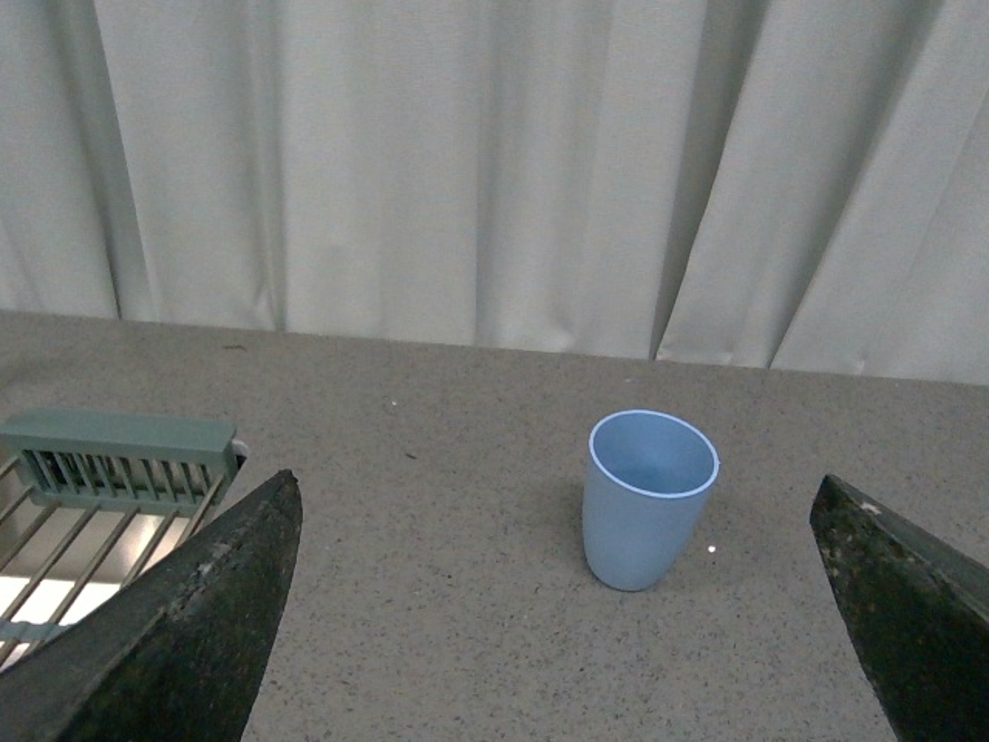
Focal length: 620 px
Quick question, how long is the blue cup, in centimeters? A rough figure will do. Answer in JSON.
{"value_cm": 12}
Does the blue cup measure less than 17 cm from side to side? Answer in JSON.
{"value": true}
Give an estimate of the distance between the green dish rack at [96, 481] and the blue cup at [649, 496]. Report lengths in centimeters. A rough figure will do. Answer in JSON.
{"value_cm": 44}
